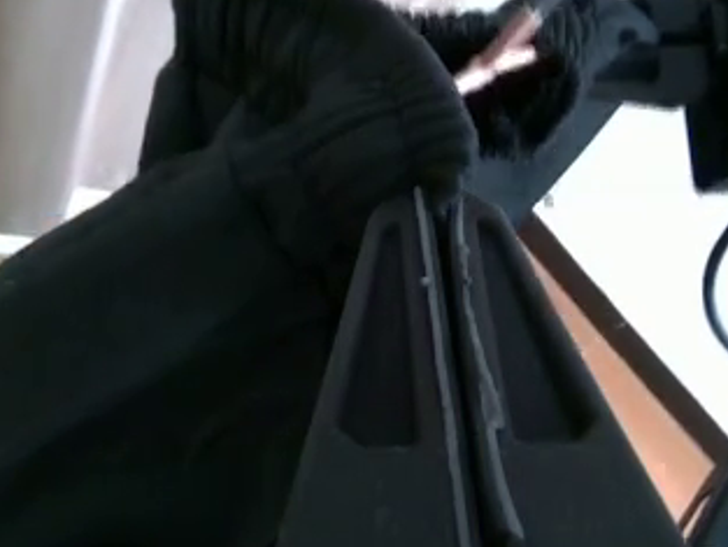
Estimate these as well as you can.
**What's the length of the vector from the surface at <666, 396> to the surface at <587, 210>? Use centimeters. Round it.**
48 cm

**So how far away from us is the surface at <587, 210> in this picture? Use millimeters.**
Depth: 1757 mm.

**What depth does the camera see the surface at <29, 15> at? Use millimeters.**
Around 806 mm.

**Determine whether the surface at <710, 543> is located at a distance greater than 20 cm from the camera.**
Yes.

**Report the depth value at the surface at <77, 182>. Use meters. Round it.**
That's 1.16 m.

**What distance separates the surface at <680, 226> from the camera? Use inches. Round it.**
The surface at <680, 226> sits about 63 in away.

